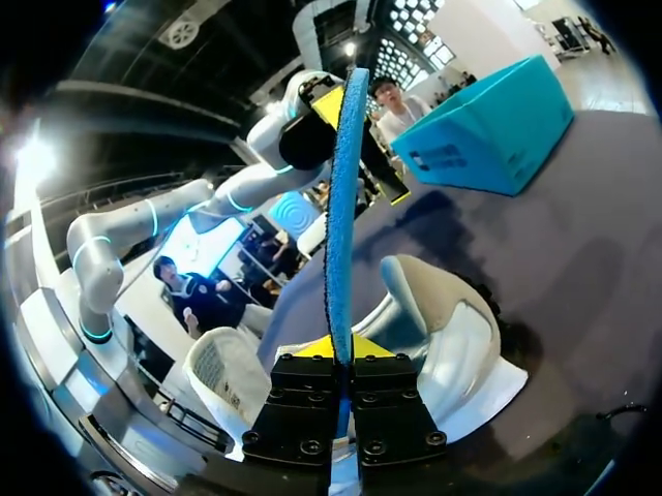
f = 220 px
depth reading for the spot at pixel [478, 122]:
0.19 m
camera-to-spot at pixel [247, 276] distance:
3.42 m
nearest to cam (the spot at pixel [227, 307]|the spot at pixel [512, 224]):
the spot at pixel [512, 224]
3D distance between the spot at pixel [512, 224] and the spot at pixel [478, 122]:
0.13 m
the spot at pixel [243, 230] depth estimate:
1.85 m
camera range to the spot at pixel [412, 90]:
5.15 m
